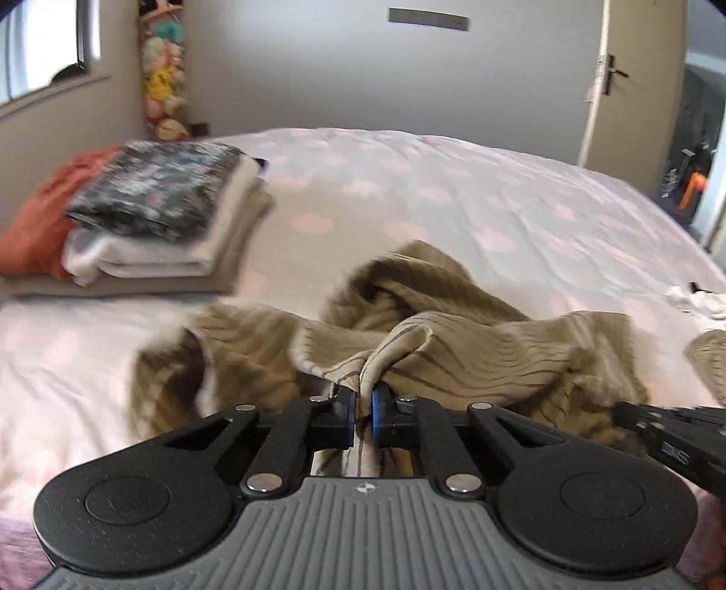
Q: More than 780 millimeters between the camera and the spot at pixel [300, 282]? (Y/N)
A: N
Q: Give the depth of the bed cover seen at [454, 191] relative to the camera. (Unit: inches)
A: approximately 25.7 inches
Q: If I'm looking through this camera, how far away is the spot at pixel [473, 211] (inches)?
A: approximately 23.0 inches
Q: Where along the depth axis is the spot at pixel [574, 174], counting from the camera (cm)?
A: approximately 86.9 centimeters
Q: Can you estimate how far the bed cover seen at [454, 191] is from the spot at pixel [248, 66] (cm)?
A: approximately 149.8 centimeters
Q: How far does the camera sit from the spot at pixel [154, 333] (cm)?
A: approximately 33.2 centimeters
